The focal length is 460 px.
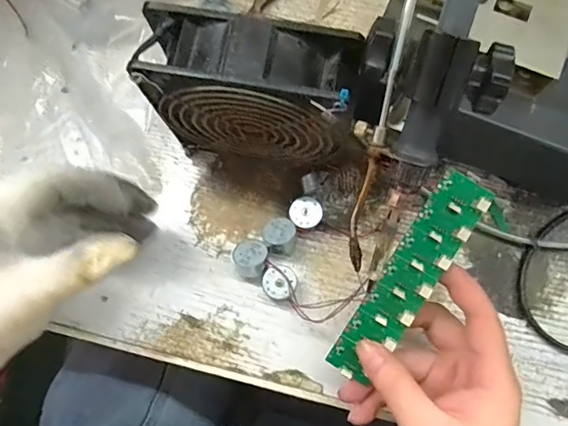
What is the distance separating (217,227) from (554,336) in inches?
9.90

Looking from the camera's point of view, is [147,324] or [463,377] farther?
[147,324]

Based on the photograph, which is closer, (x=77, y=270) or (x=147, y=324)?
(x=77, y=270)

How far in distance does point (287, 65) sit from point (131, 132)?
0.530ft

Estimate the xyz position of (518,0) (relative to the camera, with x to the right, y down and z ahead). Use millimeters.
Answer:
(142, -128, 271)

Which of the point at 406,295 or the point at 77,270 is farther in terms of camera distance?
the point at 406,295

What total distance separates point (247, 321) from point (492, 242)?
18.7cm

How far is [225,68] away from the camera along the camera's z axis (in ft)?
0.780

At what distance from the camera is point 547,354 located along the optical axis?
311 mm

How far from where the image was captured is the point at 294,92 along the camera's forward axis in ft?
0.776

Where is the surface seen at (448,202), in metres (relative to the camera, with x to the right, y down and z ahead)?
(0.095, -0.006, 0.262)

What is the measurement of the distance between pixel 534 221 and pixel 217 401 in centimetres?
34.6

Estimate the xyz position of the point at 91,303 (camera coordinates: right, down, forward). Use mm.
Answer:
(-135, 64, 330)

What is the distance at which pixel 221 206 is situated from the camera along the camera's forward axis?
0.345 meters

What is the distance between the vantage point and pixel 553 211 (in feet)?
1.094

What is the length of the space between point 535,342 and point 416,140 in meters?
0.194

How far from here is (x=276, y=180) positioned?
345mm

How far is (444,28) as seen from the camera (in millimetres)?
195

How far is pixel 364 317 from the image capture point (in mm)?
276

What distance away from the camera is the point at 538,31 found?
0.861ft

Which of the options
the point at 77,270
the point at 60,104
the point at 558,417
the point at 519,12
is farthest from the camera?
the point at 60,104

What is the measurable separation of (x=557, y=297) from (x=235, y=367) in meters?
0.233

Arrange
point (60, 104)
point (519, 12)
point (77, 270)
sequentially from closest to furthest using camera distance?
1. point (77, 270)
2. point (519, 12)
3. point (60, 104)
